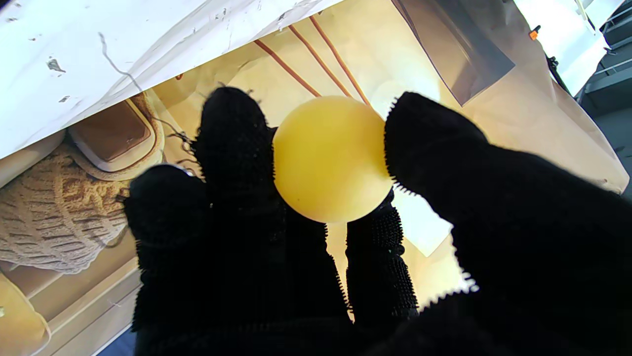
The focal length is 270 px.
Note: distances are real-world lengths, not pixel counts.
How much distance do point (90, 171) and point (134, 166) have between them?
6.2 centimetres

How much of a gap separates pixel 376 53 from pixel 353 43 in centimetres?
6.4

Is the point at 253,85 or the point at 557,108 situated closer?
the point at 253,85

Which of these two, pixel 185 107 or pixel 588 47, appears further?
pixel 588 47

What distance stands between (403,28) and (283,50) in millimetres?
360

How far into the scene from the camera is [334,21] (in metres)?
0.643

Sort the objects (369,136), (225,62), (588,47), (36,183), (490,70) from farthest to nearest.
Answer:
(588,47) > (490,70) > (225,62) > (36,183) > (369,136)

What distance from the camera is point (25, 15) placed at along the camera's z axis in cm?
20.5

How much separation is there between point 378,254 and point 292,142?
0.203ft

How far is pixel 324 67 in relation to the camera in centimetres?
59.8

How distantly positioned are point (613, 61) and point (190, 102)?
5805 mm

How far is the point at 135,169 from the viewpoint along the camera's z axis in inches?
17.01

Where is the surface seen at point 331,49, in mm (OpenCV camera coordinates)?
(38, -294, 617)

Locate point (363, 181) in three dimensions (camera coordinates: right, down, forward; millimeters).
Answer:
(17, 1, 95)

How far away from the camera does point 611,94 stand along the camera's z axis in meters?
3.899

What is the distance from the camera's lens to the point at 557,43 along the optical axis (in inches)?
72.86

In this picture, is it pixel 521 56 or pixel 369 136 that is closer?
pixel 369 136

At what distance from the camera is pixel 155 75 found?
0.383m

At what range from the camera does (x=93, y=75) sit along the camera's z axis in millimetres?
305

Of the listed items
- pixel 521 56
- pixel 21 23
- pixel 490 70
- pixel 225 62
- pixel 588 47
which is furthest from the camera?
pixel 588 47

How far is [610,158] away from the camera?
970 mm

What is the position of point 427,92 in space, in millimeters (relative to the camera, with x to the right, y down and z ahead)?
(296, -224, 704)

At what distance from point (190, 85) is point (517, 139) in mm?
884
